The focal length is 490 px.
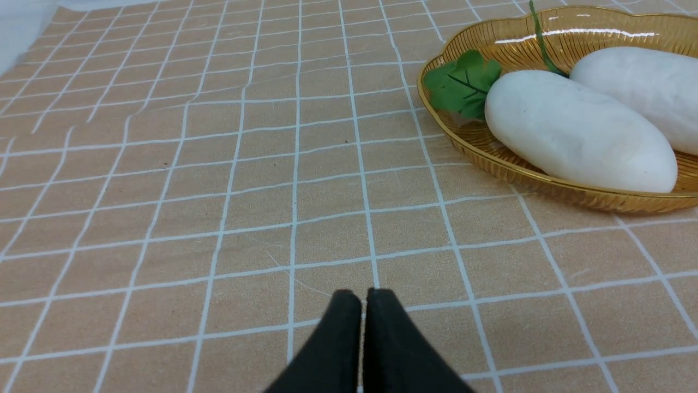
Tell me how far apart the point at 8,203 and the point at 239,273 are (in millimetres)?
210

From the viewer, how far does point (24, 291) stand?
30.4 cm

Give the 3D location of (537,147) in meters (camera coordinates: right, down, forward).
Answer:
(0.116, -0.034, 0.307)

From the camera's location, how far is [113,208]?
1.168ft

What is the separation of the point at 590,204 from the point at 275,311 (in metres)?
0.20

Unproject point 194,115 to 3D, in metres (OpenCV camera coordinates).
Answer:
(-0.141, -0.078, 0.444)

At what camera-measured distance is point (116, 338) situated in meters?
0.27

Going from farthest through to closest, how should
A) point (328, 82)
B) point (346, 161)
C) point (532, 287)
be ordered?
point (328, 82), point (346, 161), point (532, 287)

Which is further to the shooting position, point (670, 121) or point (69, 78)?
point (69, 78)

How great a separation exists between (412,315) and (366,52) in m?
0.33

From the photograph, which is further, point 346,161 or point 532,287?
point 346,161

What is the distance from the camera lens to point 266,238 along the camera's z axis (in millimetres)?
316

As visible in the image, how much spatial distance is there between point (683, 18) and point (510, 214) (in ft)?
0.77

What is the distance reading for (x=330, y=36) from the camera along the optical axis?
0.55 metres

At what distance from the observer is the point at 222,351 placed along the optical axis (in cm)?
25.7

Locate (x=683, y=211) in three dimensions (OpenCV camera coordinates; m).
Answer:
(0.198, 0.005, 0.296)

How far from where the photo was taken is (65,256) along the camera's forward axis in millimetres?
324

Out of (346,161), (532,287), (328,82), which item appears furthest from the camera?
(328,82)

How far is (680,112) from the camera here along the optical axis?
0.30m

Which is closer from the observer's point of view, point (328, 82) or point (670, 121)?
point (670, 121)

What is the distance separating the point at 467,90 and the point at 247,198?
0.593 feet

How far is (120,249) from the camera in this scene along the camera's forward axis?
32.3 cm

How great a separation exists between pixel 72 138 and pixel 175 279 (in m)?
0.22
